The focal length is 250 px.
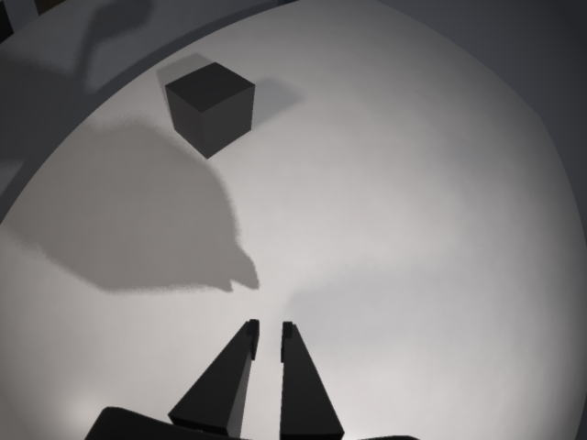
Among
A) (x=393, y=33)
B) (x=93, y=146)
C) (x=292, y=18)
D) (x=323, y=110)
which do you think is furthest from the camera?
(x=393, y=33)

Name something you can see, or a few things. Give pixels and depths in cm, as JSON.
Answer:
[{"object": "cube", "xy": [211, 107], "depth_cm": 17.7}]

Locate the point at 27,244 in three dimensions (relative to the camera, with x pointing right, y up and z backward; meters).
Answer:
(-0.271, -0.025, -0.146)

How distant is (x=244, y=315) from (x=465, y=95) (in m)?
0.64

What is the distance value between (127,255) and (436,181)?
34.4 centimetres

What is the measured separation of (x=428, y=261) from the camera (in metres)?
0.22

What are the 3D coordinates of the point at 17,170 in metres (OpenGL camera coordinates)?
(-0.652, 0.116, -0.314)

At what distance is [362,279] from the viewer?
0.20 meters

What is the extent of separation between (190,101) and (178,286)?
149 mm

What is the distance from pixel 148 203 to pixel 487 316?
0.38 meters

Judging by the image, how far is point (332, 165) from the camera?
25.0 centimetres

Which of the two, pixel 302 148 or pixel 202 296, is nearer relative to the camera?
pixel 202 296

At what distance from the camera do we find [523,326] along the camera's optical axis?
0.21 meters

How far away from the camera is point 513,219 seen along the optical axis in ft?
0.95

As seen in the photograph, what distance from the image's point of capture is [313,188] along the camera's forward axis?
0.23m

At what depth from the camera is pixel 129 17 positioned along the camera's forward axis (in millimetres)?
391

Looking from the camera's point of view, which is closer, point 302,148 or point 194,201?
point 194,201

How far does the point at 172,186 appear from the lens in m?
0.21
